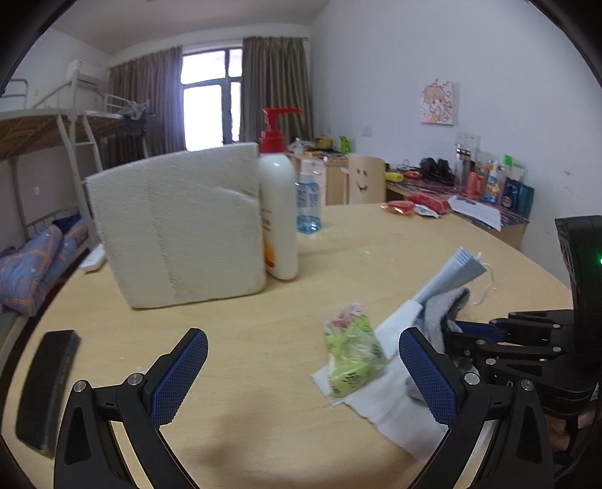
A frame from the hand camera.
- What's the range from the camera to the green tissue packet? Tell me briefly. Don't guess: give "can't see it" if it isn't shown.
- Maybe 0.144 m.
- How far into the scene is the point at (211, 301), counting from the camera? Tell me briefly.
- 0.244 m.
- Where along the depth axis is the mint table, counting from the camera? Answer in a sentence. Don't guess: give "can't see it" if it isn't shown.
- can't see it
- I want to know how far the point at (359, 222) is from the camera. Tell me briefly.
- Roughly 0.459 m from the viewpoint.
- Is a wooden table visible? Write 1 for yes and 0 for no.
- 1
